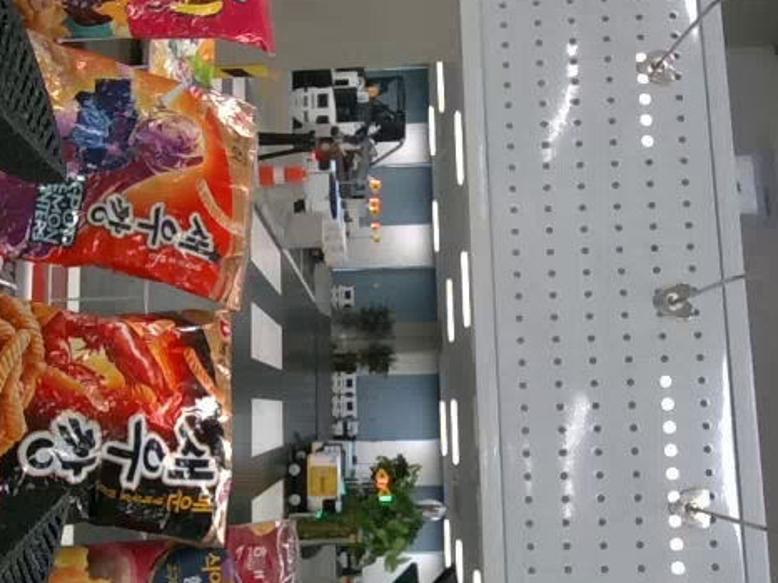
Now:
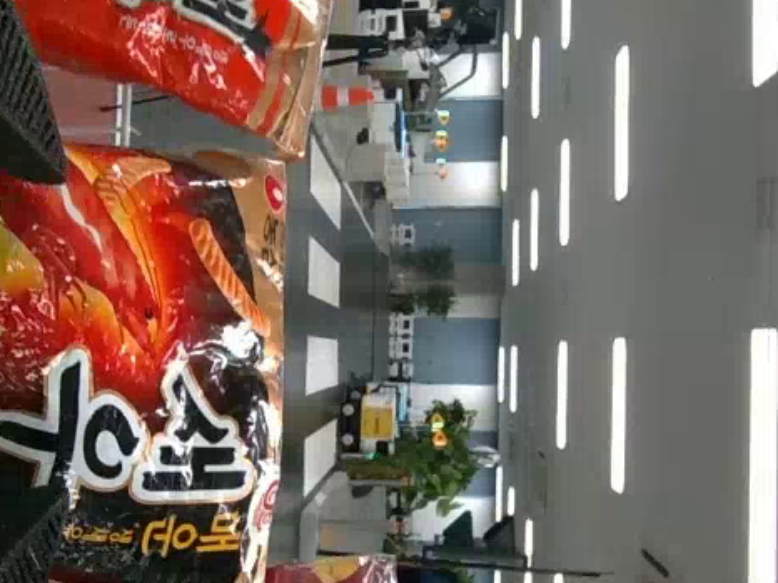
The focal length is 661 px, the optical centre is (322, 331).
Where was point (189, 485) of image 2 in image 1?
[188, 477]
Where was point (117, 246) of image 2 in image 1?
[154, 365]
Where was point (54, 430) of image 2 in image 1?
[131, 449]
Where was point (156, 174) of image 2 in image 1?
[168, 328]
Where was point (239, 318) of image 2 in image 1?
[209, 395]
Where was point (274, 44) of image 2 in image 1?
[223, 256]
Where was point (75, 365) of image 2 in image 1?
[139, 420]
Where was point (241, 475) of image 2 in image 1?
[212, 473]
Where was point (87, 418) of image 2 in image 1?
[144, 444]
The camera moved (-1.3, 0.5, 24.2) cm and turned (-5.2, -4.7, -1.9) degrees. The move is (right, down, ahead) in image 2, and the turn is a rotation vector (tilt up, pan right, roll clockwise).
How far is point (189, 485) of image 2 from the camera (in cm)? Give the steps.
Match in image 1: (188, 477)
Lens distortion: small
Without the rotation = (188, 477) rotated by (5.2, 4.7, 1.9) degrees = (242, 410)
Parallax in y = 410 - 485 = -75 px
Pixels from centre = 410 - 331 = 79 px
Depth = (focal length * move down - pixels from centre * move ahead) / parallax = (661 * 0.5 - 79 * 24.2) / (-75) = (330.5 - 1911.8) / (-75) = -1581.3 / (-75) = 21.1 cm
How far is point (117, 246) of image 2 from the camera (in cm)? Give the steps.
Match in image 1: (154, 365)
Lens distortion: small
Without the rotation = (154, 365) rotated by (5.2, 4.7, 1.9) degrees = (211, 300)
Parallax in x = 211 - 117 = 94 px
Pixels from centre = 211 - 322 = -111 px
Depth = (focal length * move right - pixels from centre * move ahead) / parallax = (661 * (-1.3) - (-111) * 24.2) / 94 = (-859.3 - (-2686.2)) / 94 = 1826.9 / 94 = 19.4 cm
